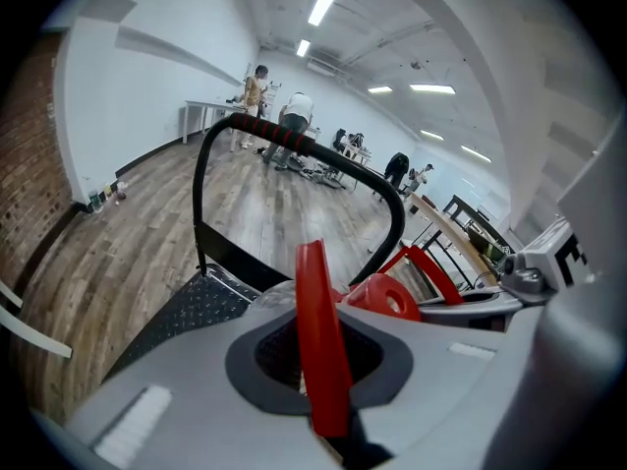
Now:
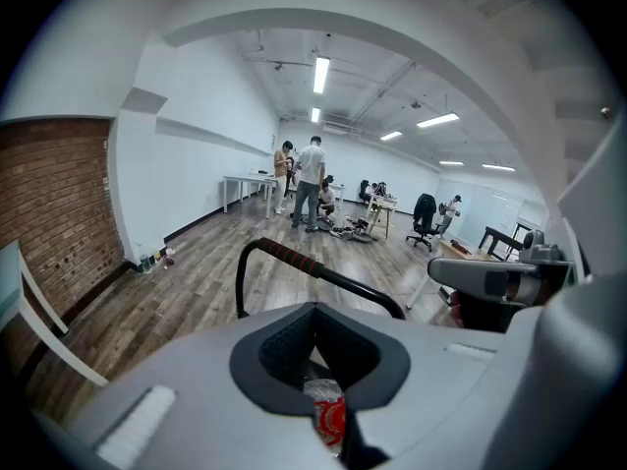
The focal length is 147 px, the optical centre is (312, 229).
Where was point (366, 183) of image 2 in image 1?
[342, 132]
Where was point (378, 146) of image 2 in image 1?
[364, 97]
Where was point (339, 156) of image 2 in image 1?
[320, 99]
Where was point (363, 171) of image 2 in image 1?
[342, 119]
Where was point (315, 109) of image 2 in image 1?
[305, 42]
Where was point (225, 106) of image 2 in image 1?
[202, 23]
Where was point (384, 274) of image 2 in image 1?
[350, 219]
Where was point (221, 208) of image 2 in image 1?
[180, 139]
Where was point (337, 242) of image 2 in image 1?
[306, 183]
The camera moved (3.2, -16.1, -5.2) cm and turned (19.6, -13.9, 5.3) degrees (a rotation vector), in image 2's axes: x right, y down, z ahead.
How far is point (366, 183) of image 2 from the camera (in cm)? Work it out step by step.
Match in image 1: (342, 132)
Lens distortion: too large to triangulate
Depth ≈ 585.3 cm
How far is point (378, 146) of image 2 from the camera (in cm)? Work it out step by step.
Match in image 1: (364, 97)
Lens distortion: too large to triangulate
Depth ≈ 539.9 cm
